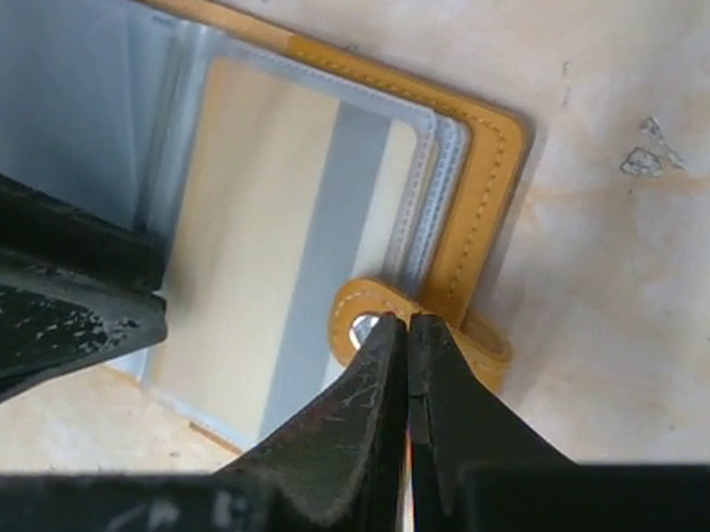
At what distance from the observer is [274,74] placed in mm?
178

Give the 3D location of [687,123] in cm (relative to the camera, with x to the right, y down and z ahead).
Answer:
(6.4, -2.7, 14.2)

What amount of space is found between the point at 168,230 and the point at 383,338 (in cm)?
9.1

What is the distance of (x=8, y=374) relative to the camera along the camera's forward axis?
177mm

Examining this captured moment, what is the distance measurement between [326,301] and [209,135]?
4.9 cm

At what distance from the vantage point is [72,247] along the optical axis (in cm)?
18.5

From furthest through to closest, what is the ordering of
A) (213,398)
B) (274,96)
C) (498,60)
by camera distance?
(213,398) > (274,96) > (498,60)

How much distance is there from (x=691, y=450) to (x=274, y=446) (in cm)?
10.4

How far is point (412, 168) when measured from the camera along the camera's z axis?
0.542 ft

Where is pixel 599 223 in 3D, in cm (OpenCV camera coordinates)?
(5.0, -0.9, 15.4)

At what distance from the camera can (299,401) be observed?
190 millimetres

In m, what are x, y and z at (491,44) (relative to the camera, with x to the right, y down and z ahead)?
(0.028, -0.046, 0.156)

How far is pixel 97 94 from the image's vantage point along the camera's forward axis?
0.660 feet

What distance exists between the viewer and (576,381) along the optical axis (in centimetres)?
16.3

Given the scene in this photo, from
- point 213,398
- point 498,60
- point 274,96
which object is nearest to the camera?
point 498,60

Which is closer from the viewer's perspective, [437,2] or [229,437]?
[437,2]

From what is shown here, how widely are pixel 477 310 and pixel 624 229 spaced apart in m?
0.037

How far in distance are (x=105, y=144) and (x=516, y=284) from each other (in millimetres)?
111

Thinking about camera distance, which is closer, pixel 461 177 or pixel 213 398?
pixel 461 177

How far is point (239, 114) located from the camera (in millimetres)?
183

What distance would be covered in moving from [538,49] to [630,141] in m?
0.026

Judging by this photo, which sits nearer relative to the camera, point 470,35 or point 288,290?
point 470,35

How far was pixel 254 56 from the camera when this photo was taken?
18.0 cm
